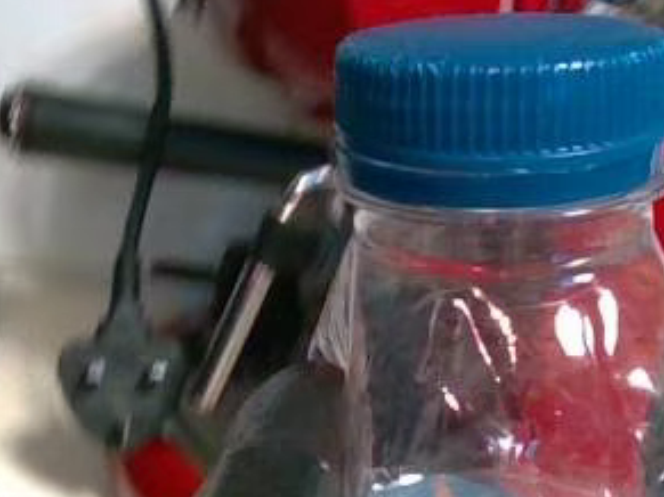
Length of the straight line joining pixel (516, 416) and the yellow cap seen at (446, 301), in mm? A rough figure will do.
I can't find the yellow cap in this picture.
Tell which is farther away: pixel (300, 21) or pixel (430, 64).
Pixel (300, 21).
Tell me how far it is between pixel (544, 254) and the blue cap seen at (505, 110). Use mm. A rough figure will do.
15 mm.
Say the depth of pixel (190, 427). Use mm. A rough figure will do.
325 mm.
